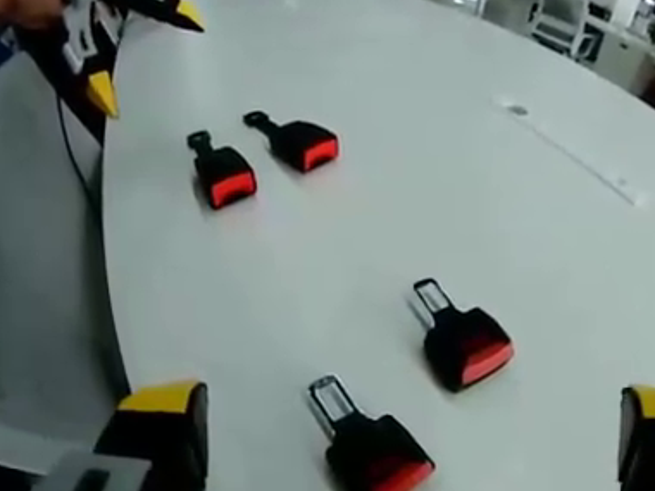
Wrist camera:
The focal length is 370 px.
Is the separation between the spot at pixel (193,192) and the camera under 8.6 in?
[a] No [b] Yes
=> a
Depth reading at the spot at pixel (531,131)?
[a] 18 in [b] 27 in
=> a
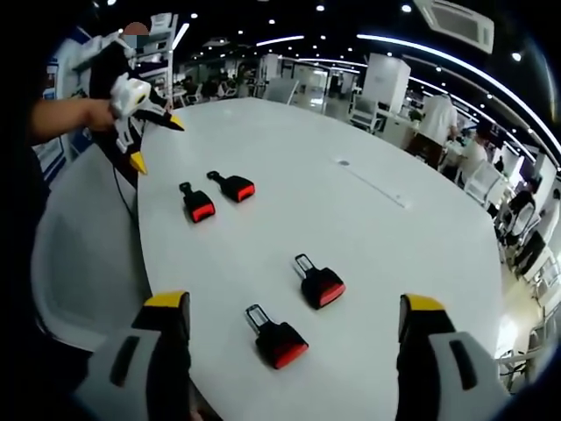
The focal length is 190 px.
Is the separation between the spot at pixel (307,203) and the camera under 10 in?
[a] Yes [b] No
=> b
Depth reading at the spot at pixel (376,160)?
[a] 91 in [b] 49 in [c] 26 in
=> c
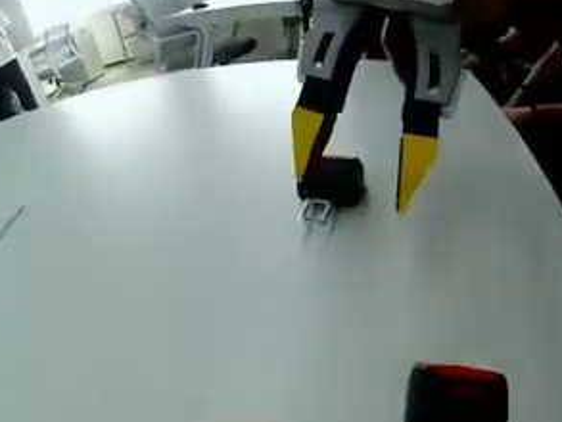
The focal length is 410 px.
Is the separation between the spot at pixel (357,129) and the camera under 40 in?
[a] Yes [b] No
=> a
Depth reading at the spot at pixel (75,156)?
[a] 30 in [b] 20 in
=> b
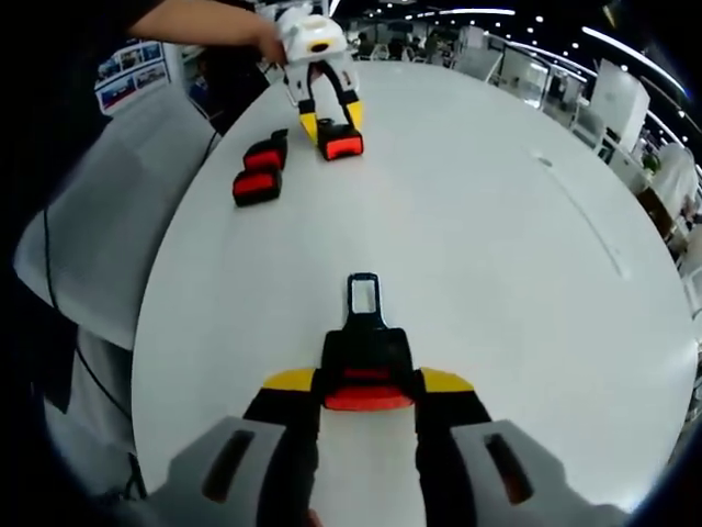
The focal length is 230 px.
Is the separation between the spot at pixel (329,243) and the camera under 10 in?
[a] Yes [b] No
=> a
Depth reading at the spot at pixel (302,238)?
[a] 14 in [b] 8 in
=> b
